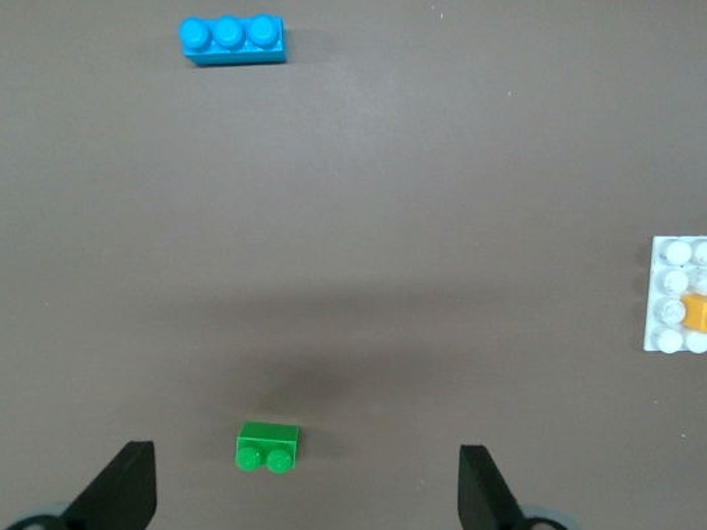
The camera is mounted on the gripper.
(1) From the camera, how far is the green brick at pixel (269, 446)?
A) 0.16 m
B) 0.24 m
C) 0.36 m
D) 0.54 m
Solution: D
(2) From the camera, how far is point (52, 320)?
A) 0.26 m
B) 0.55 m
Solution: B
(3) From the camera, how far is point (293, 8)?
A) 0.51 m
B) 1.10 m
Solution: A
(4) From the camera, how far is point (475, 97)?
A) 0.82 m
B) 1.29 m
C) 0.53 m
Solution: C
